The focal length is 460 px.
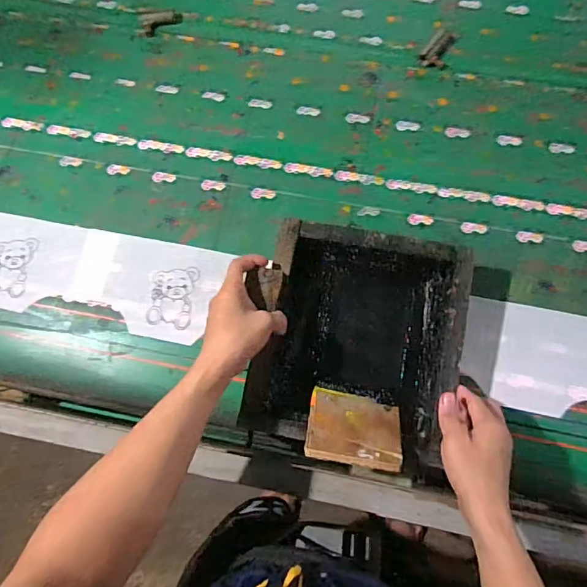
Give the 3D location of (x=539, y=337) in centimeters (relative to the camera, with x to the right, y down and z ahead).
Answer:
(32.6, 5.9, 61.4)

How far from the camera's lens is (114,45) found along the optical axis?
0.765 metres

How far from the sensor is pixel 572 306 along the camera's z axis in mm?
622

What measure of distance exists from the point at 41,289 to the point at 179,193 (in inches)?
9.45

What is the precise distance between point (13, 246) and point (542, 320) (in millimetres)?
746

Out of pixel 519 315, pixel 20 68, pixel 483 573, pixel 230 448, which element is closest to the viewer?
pixel 483 573

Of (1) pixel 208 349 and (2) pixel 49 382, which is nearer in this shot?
(1) pixel 208 349

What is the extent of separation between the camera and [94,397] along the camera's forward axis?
0.626m

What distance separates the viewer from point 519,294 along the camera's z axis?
62.9cm

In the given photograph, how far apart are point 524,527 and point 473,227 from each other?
0.391 m

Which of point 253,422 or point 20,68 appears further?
point 20,68

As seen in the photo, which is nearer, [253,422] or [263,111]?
[253,422]

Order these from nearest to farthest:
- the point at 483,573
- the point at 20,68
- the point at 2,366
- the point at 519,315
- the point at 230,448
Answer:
the point at 483,573
the point at 230,448
the point at 519,315
the point at 2,366
the point at 20,68

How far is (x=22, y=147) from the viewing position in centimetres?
72.6

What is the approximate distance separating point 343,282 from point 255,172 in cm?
22.6

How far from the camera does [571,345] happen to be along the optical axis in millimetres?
609

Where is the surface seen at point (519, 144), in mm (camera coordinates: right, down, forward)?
(336, -222, 690)

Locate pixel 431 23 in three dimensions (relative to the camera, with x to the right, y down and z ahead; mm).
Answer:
(223, -436, 748)

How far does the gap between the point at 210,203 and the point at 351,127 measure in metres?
0.246

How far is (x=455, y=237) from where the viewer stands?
653 mm

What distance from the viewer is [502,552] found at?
0.413m

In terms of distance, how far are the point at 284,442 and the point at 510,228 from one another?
42.9 centimetres

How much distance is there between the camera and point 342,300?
604 mm
